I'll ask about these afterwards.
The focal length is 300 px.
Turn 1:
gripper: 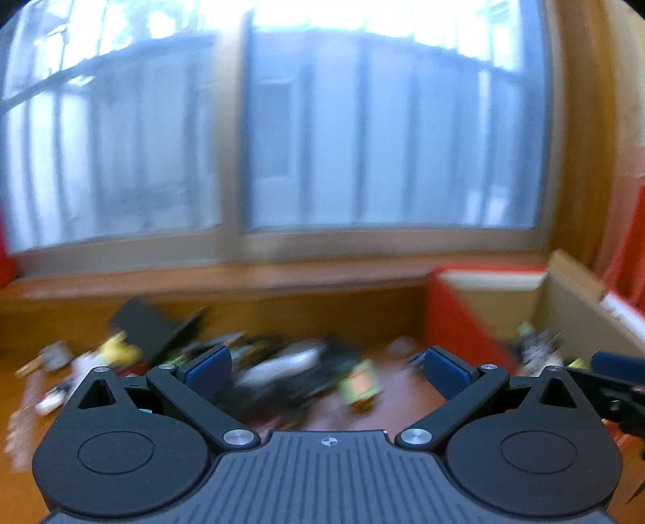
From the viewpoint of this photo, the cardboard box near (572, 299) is 38.2 cm away.
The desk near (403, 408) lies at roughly 33.6 cm from the camera.
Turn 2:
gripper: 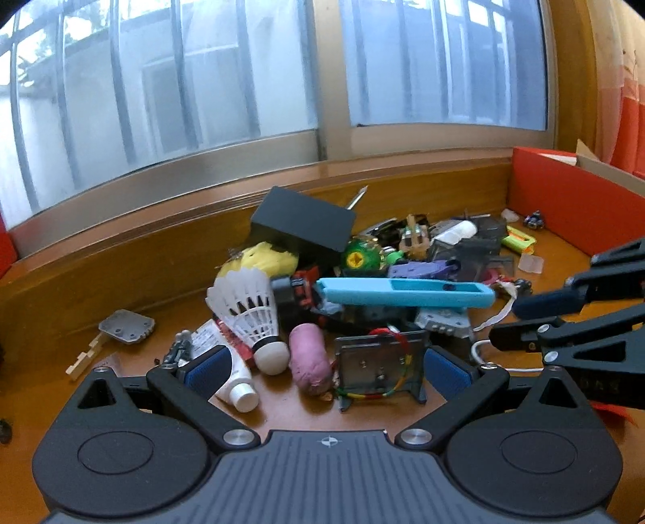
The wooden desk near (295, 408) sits 20.2 cm from the camera.
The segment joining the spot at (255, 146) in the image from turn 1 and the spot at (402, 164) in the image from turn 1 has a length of 26.0 cm.
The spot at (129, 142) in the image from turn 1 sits 47.6 cm from the camera.
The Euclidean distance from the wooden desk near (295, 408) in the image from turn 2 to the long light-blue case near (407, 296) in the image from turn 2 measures 12.0 cm.
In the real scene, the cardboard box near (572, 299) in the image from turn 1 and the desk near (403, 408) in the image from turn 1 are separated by 33.9 cm, point to point.
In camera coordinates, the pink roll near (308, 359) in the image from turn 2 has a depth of 20.8 cm.
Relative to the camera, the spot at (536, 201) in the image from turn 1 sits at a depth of 59.0 cm.
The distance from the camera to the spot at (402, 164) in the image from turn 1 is 51.4 cm.
